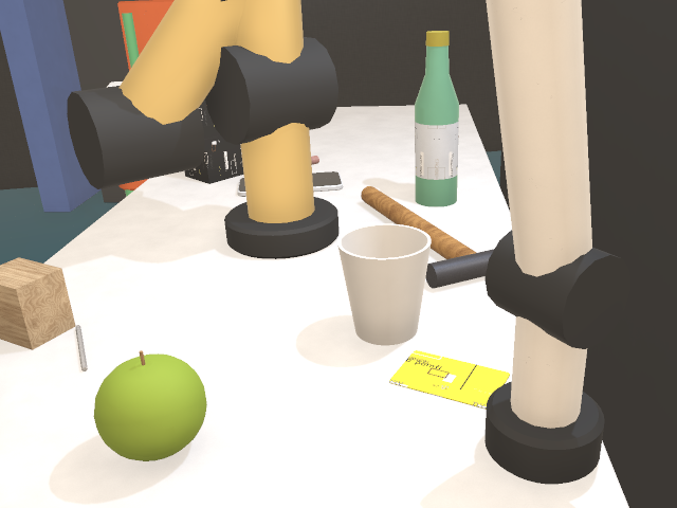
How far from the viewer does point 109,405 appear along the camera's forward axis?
43.4 centimetres

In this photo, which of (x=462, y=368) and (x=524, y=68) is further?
(x=462, y=368)

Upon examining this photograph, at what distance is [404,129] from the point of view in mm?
1363

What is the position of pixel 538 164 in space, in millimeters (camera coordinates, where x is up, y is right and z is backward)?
(47, 105, -339)

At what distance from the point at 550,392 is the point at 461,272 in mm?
282

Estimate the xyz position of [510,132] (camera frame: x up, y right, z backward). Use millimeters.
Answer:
(64, 90, -341)

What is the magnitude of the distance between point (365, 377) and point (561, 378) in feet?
0.604

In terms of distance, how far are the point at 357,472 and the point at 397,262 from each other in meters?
0.176

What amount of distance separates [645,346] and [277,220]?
0.423 meters

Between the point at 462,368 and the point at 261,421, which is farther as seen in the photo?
the point at 462,368

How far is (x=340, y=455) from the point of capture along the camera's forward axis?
0.456 metres

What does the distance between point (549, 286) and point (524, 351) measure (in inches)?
2.28

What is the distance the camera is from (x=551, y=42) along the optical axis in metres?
0.307

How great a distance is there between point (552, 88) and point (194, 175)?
845 mm

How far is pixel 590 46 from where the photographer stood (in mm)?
805

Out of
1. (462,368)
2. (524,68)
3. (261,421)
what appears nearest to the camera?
(524,68)

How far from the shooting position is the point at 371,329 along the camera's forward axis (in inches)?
22.86

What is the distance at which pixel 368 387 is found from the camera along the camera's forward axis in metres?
0.528

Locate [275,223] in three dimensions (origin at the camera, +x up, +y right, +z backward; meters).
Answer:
(0.036, -0.074, -0.784)

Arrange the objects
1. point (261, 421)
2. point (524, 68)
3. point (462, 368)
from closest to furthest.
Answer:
point (524, 68) < point (261, 421) < point (462, 368)

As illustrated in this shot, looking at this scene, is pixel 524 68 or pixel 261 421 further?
pixel 261 421

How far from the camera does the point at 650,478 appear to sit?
608 millimetres

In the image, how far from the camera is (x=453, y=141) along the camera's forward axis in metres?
0.885
